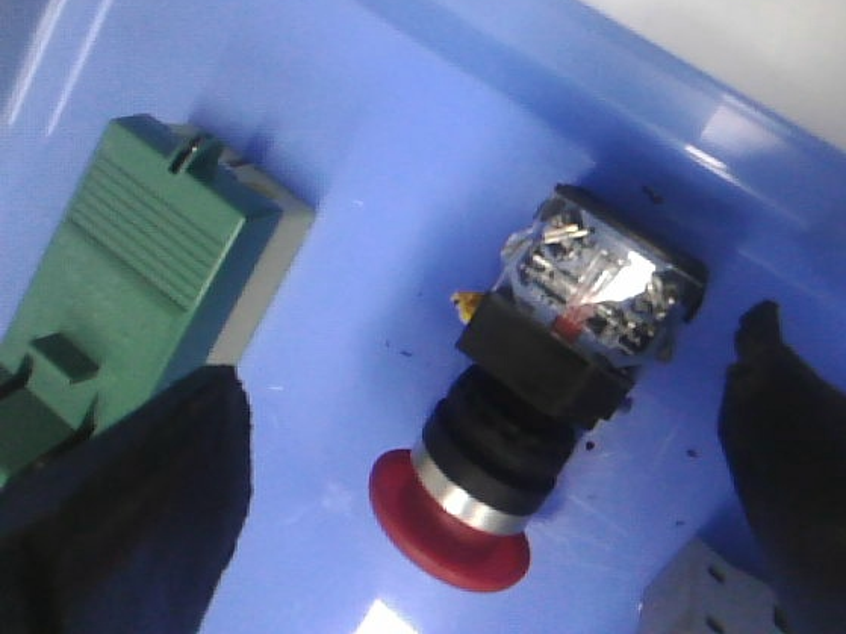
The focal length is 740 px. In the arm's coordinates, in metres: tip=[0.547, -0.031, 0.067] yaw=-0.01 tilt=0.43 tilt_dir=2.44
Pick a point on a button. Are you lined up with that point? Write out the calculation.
Button: at (530, 398)
Going straight down, the gripper lands at: (516, 415)
Gap right in the picture: about 0.002 m
Gap up in the picture: about 0.003 m
Picture right, in the arm's axes = (cos(yaw), sin(yaw)) = (cos(-0.01), sin(-0.01)) = (1.000, -0.010)
Picture up, in the arm's axes = (-sin(yaw), cos(yaw)) = (0.010, 1.000)
Move = gap right * picture right + gap up * picture up = 0.002 * (1.000, -0.010) + 0.003 * (0.010, 1.000) = (0.002, 0.003) m
Target = tip + move = (0.547, -0.031) + (0.002, 0.003) = (0.549, -0.028) m
Length of the move = sqrt(0.002^2 + 0.003^2) = 0.004 m
Lined up (within 0.02 m)? 0.004 < 0.02, so yes
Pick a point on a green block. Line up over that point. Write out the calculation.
Green block: at (144, 273)
Going straight down, the gripper lands at: (516, 415)
Gap right in the picture: about -0.079 m
Gap up in the picture: about 0.020 m
Picture right, in the arm's axes = (cos(yaw), sin(yaw)) = (cos(-0.01), sin(-0.01)) = (1.000, -0.010)
Picture up, in the arm's axes = (-sin(yaw), cos(yaw)) = (0.010, 1.000)
Move = gap right * picture right + gap up * picture up = -0.079 * (1.000, -0.010) + 0.020 * (0.010, 1.000) = (-0.079, 0.021) m
Target = tip + move = (0.547, -0.031) + (-0.079, 0.021) = (0.468, -0.010) m
Length of the move = sqrt((-0.079)^2 + 0.021^2) = 0.082 m
Lined up before moving (within 0.02 m)? 0.082 >= 0.02, so no
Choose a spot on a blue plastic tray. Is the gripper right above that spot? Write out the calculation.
Blue plastic tray: at (380, 106)
Going straight down, the gripper lands at: (516, 415)
Gap right in the picture: about -0.042 m
Gap up in the picture: about 0.058 m
Picture right, in the arm's axes = (cos(yaw), sin(yaw)) = (cos(-0.01), sin(-0.01)) = (1.000, -0.010)
Picture up, in the arm's axes = (-sin(yaw), cos(yaw)) = (0.010, 1.000)
Move = gap right * picture right + gap up * picture up = -0.042 * (1.000, -0.010) + 0.058 * (0.010, 1.000) = (-0.041, 0.058) m
Target = tip + move = (0.547, -0.031) + (-0.041, 0.058) = (0.506, 0.027) m
Length of the move = sqrt((-0.041)^2 + 0.058^2) = 0.071 m
Lined up (within 0.02 m)? 0.071 >= 0.02, so no
